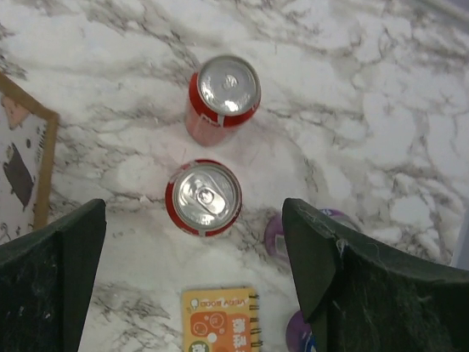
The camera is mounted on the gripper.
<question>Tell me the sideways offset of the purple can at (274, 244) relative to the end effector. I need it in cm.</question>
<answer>That's 8 centimeters to the right.</answer>
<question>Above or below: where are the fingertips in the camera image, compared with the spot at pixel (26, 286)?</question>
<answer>The fingertips appear above the spot at pixel (26, 286) in the camera image.</answer>
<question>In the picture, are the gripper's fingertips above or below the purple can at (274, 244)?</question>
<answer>The gripper's fingertips appear above the purple can at (274, 244) in the picture.</answer>
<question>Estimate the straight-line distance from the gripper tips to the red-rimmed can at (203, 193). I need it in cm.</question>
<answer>Around 12 centimeters to the red-rimmed can at (203, 193).</answer>
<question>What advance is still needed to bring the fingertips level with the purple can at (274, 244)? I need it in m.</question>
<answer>Something like 0.08 meters.</answer>
